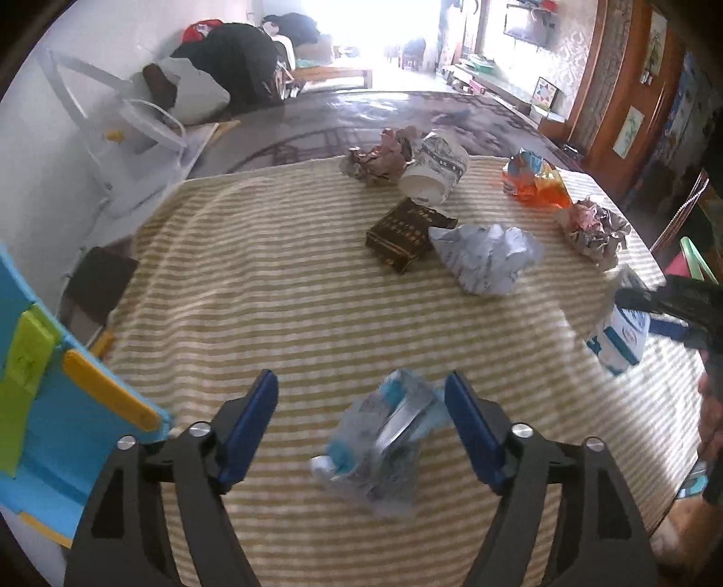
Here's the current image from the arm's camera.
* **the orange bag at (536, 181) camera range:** 237 mm
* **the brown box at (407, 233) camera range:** 213 mm
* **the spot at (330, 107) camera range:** 438 mm
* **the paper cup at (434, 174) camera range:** 230 mm
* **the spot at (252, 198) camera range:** 280 mm
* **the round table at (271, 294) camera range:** 214 mm
